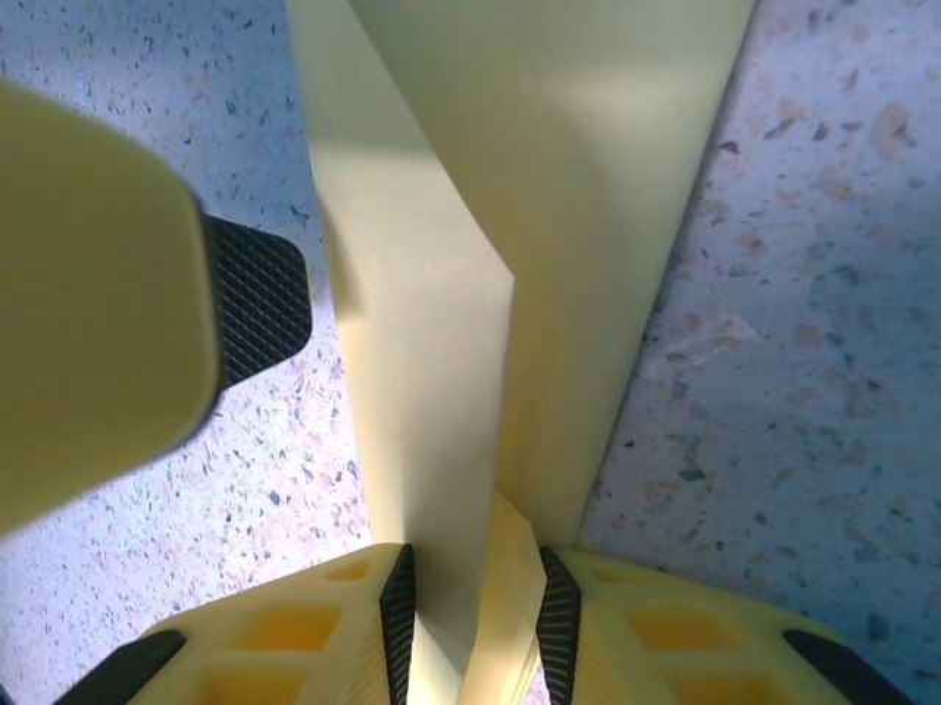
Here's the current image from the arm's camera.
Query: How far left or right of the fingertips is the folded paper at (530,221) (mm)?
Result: right: 7
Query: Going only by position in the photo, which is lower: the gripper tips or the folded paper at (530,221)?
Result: the gripper tips
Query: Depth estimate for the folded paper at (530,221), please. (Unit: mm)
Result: 83
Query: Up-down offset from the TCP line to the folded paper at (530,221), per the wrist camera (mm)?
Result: up: 53
